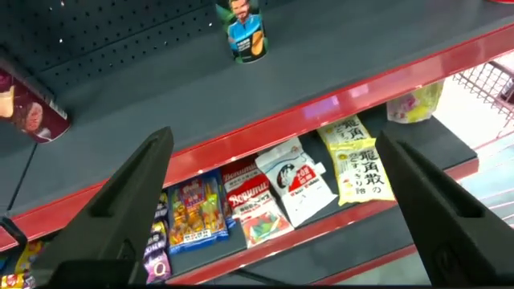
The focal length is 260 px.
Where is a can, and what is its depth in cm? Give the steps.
Pixel: (238, 12)
Edge pixels: (226, 33), (262, 24)
Size in pixels = sqrt((262 - 226)**2 + (33 - 24)**2) = 37 px
Physical size ~ 5.7 cm
Distance = focal length * physical size / size in pixels = 260 * 5.7 / 37 = 40.1 cm
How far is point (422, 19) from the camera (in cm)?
37.8
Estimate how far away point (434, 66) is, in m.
0.337
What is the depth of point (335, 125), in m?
0.792
